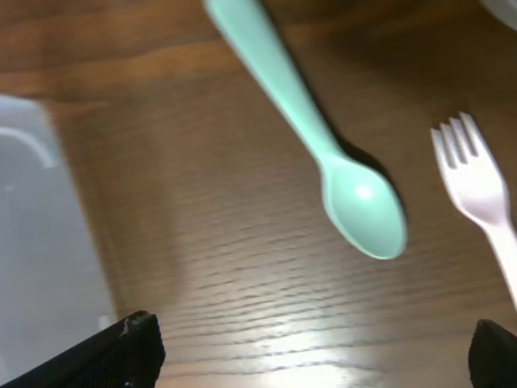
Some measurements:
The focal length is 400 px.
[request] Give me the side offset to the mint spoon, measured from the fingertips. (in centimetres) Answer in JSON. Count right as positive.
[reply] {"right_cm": 2.5}
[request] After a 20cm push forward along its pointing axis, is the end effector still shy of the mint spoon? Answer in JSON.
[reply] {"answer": false}
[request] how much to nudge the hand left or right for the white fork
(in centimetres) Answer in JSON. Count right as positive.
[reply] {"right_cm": 8.1}
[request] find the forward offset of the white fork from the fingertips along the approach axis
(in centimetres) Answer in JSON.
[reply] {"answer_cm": 11.5}
